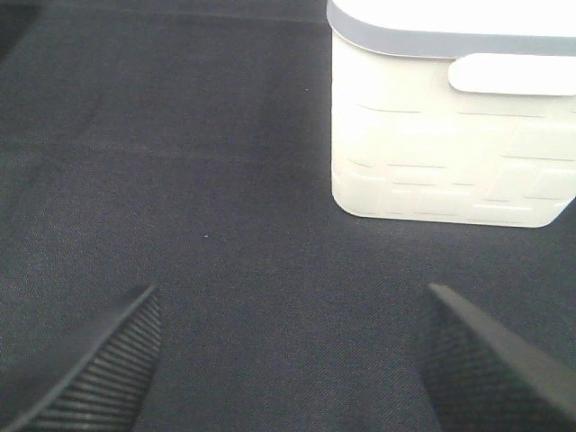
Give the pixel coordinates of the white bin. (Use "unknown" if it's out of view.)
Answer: 450,136
